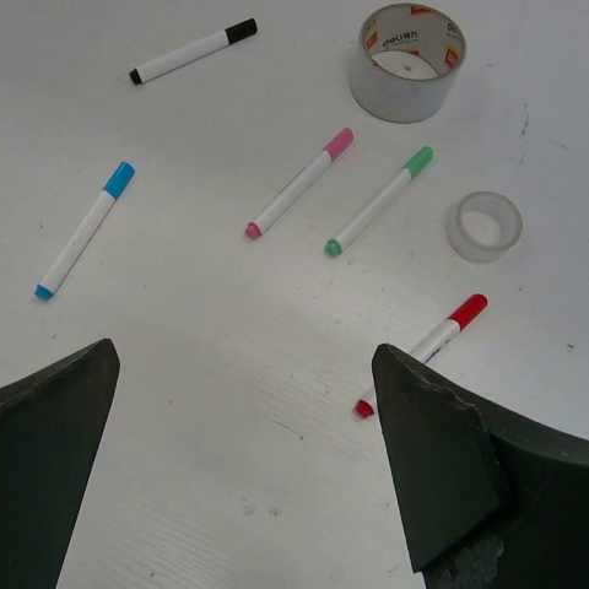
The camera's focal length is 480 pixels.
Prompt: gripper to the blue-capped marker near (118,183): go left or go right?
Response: Going by the photo, left.

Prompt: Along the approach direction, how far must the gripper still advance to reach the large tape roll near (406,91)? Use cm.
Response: 27.7 cm or so.

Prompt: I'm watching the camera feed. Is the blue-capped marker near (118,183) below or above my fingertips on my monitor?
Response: The blue-capped marker near (118,183) appears above the fingertips in the image.

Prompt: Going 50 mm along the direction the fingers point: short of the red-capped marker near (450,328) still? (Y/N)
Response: Y

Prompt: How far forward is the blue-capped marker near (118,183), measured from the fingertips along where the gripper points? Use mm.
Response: 223 mm more.

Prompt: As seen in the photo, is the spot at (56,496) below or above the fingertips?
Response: The spot at (56,496) appears below the fingertips in the photo.

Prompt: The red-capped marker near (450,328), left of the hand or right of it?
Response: Right, as far as I can tell.

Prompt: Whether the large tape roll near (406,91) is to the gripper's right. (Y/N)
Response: Y

